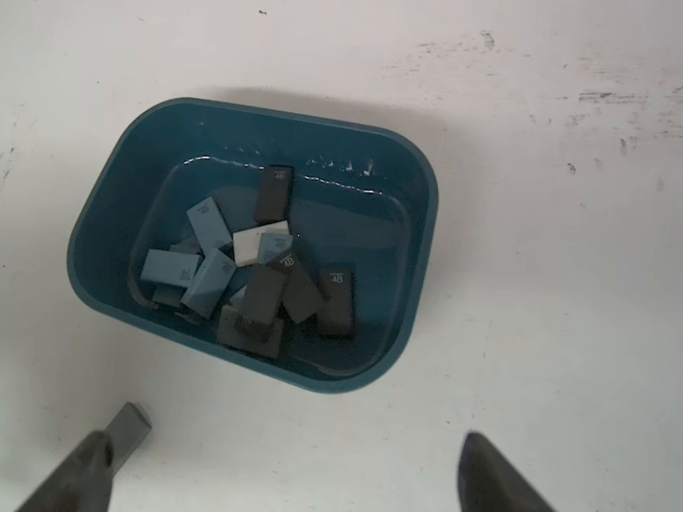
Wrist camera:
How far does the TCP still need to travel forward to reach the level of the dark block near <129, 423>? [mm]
165 millimeters

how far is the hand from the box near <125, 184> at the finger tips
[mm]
321 millimeters

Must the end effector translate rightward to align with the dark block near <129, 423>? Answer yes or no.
No

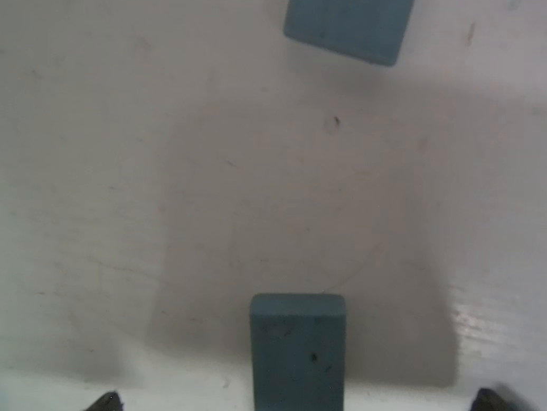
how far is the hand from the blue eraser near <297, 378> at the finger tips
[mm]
8 millimeters

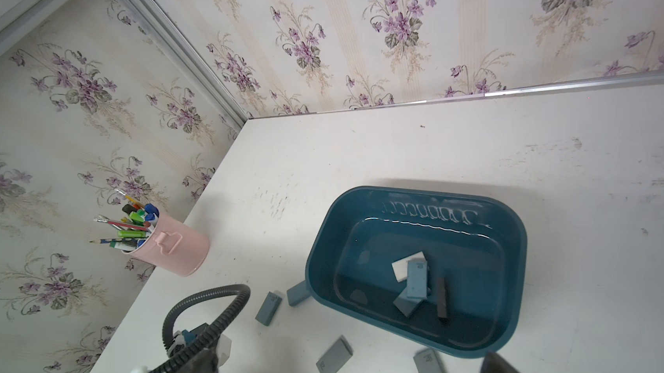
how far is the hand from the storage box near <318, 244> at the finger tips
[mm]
280 millimeters

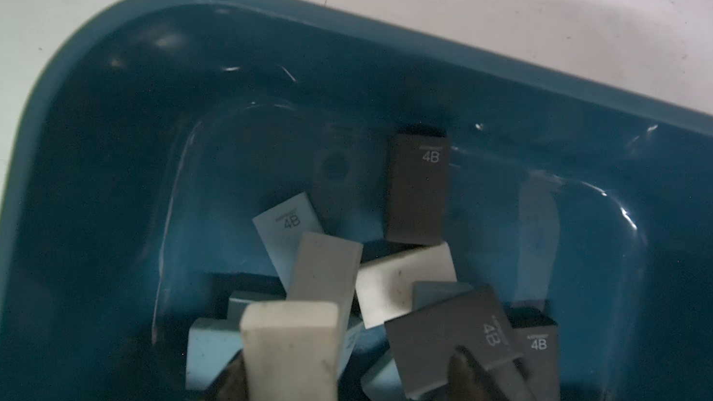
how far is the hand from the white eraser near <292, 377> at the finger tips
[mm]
24 millimeters

